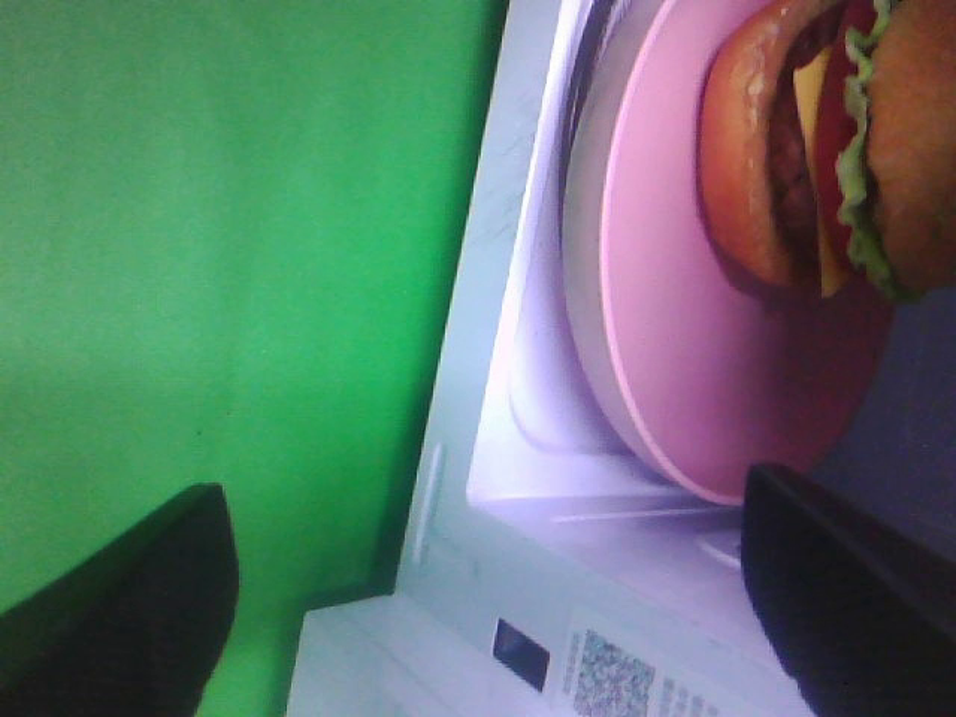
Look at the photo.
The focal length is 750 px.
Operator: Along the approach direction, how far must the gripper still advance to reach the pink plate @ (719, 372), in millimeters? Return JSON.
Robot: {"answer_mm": 170}
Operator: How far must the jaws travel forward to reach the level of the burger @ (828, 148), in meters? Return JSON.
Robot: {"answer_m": 0.135}
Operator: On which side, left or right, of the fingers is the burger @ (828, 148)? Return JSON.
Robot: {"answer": "right"}
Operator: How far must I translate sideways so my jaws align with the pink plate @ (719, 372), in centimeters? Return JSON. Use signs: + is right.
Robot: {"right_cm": 9.9}
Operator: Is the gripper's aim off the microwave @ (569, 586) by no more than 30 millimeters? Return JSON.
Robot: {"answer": false}
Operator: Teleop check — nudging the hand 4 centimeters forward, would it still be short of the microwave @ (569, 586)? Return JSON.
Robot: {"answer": true}
